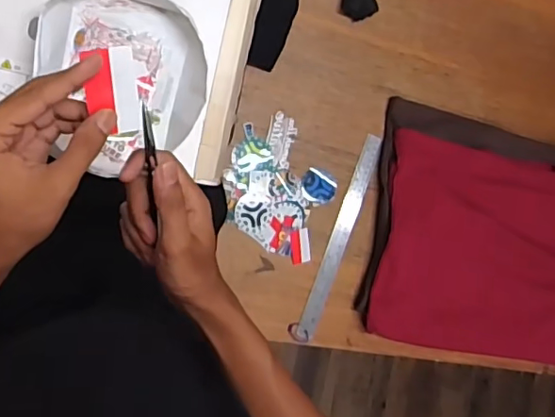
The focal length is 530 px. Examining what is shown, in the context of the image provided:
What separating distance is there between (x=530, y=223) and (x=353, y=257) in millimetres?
318

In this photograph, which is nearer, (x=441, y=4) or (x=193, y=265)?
(x=193, y=265)

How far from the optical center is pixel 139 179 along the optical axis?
416 mm

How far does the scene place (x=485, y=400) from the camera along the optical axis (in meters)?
1.907

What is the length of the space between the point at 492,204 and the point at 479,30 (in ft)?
0.938

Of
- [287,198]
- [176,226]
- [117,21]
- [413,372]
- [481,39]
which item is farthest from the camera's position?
[413,372]

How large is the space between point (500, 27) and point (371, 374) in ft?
3.966

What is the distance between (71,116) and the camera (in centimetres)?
38.3

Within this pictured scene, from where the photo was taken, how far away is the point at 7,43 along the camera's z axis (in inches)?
20.86

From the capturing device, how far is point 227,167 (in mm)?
776

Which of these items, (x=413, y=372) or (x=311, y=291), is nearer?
(x=311, y=291)

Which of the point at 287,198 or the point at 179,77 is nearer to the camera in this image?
the point at 179,77

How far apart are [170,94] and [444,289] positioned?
565 mm

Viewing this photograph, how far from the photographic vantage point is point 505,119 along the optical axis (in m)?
0.938

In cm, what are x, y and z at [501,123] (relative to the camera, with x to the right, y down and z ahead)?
(38.4, -14.7, 93.9)

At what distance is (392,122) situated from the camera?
2.769ft

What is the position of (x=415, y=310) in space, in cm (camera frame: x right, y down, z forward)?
(22.2, 16.5, 88.0)

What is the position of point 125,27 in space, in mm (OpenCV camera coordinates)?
(-161, -191, 556)

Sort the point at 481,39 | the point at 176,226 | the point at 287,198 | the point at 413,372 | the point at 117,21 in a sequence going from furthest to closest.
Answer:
the point at 413,372 → the point at 481,39 → the point at 287,198 → the point at 117,21 → the point at 176,226

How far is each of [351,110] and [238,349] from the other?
0.494m

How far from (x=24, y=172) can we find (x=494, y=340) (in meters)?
0.847

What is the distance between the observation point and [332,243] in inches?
32.92

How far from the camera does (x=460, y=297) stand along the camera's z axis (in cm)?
91.4
